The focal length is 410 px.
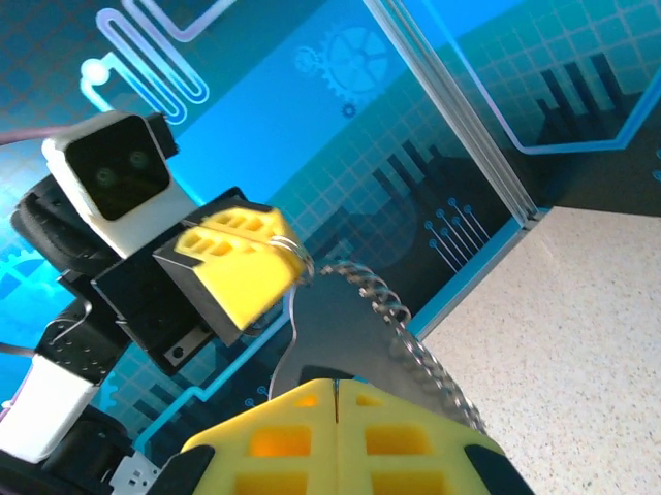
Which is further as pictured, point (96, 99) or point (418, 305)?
point (418, 305)

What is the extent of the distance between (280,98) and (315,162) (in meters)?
0.134

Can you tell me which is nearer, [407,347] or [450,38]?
[407,347]

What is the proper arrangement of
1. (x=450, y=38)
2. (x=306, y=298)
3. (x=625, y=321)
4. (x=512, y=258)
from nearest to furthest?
1. (x=306, y=298)
2. (x=625, y=321)
3. (x=450, y=38)
4. (x=512, y=258)

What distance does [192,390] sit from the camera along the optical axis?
2.653 feet

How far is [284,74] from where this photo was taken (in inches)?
29.22

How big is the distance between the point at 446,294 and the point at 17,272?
2.704 ft

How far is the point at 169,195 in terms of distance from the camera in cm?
21.8

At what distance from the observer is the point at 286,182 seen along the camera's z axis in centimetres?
78.2

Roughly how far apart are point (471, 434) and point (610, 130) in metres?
0.696

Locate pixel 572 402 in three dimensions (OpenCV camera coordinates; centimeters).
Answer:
(31.4, 19.7, 52.2)

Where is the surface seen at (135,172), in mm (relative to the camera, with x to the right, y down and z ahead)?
(-97, -39, 198)

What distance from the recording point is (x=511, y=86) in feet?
2.257

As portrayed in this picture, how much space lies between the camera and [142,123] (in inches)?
7.65

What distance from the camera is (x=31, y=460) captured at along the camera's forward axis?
39.8 cm

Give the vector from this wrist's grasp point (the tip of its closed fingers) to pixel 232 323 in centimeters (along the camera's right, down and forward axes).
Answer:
(-4.5, -0.3, 8.6)

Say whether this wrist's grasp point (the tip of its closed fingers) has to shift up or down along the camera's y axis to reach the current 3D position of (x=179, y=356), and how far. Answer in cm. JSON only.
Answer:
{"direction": "down", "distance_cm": 2.3}

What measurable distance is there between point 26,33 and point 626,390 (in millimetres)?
985

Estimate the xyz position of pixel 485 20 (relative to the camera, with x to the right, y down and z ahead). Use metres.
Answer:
(0.242, -0.364, 0.628)

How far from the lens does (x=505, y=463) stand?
2.26 inches

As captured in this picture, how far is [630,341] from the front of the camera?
0.528m

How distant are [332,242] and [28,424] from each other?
566mm

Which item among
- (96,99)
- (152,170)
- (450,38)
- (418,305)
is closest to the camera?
(152,170)

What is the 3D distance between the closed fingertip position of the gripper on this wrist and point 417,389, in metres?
0.088

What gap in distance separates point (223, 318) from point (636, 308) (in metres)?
0.606

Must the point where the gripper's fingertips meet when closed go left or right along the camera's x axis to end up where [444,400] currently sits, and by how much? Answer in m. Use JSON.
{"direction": "right", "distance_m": 0.046}

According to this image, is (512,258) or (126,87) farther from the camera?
(512,258)
